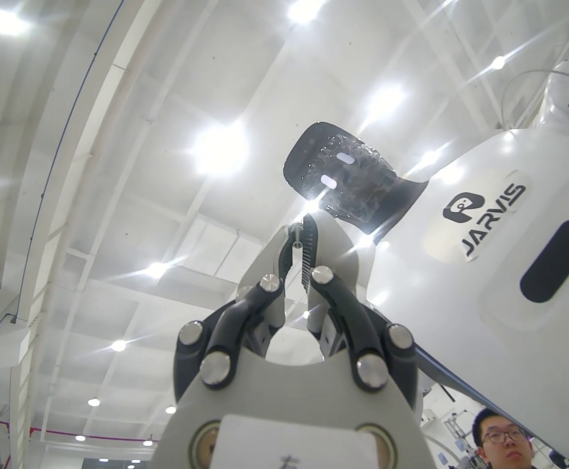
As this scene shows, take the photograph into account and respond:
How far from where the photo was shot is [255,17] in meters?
3.016

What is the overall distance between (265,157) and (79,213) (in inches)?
167.36

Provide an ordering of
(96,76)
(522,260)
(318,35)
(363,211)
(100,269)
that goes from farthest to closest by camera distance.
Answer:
(100,269), (318,35), (96,76), (363,211), (522,260)

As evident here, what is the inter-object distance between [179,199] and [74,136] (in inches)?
77.90

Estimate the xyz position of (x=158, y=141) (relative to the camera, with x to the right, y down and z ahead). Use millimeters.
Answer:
(-2583, -1521, 3839)

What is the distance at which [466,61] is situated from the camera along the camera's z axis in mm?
3201

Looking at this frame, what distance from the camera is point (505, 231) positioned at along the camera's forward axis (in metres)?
0.163

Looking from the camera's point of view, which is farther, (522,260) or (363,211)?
(363,211)

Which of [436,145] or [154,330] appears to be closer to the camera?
[436,145]

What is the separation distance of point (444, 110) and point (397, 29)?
1.620 metres

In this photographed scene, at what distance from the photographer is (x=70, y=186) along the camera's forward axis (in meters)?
3.752

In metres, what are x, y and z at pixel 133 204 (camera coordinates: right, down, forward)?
(-3.489, -0.379, 4.353)

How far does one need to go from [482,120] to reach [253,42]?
4.215m

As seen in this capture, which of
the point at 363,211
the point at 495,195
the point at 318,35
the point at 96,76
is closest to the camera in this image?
the point at 495,195

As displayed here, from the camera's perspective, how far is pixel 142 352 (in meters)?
5.162

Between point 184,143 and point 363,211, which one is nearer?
point 363,211

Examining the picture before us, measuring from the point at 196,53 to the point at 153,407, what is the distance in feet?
29.272

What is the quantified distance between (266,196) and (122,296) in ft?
14.115

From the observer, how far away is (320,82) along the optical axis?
11.342 ft

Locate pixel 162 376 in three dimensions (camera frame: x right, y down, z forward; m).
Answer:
(-3.739, 4.331, 5.497)

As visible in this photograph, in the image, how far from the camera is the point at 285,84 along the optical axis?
11.269 feet

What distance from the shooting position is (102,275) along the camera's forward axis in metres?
4.707

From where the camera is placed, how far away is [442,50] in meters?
3.117
